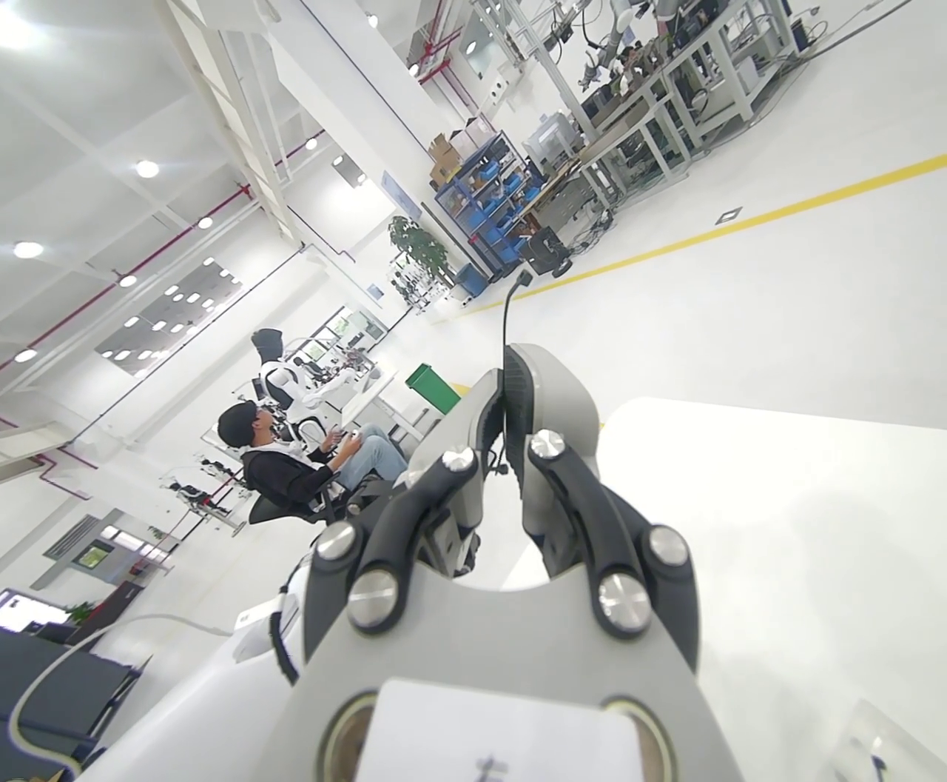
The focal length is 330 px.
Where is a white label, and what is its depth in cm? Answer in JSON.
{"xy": [504, 734], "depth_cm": 4.4}
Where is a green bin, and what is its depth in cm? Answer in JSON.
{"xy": [433, 388], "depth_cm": 266.7}
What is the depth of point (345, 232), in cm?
613.7
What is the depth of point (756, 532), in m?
0.303
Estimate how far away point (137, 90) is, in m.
3.648
